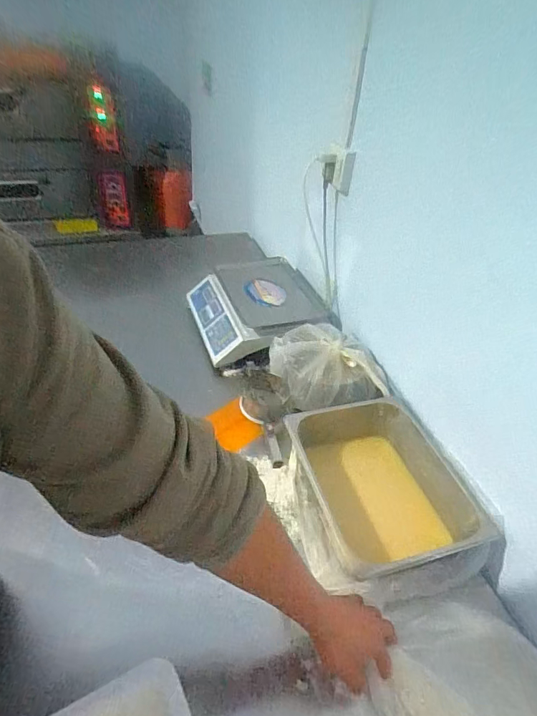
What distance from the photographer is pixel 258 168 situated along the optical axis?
123.8 centimetres

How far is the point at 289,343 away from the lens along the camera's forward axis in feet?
3.23

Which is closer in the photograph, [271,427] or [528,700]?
[528,700]

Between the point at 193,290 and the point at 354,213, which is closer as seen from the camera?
the point at 354,213

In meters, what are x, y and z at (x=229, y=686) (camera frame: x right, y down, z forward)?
(-0.063, 0.527, 0.679)

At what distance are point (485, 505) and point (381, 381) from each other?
0.33 metres

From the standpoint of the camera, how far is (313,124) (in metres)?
0.88

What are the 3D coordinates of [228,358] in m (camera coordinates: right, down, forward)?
(-0.107, 0.001, 1.114)

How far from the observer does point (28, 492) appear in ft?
2.40

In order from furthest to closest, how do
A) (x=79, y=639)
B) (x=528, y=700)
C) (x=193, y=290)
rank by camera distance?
(x=193, y=290)
(x=79, y=639)
(x=528, y=700)

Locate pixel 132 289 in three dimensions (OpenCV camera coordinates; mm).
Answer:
(-467, -234, 1448)

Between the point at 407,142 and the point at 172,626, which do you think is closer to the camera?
the point at 172,626

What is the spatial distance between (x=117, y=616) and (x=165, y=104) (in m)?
1.51

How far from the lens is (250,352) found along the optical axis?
43.68 inches

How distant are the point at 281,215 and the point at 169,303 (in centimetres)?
45.0

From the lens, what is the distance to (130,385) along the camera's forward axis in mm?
318

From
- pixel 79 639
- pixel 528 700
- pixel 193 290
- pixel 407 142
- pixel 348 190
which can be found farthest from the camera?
pixel 193 290

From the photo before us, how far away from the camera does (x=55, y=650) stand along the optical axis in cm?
69.5

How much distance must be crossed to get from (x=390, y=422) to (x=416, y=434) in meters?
0.06

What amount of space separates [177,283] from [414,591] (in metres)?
1.10

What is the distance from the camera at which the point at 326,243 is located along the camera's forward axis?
1226 millimetres

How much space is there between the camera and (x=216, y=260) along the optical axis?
1.39 metres

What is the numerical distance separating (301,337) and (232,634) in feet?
1.97
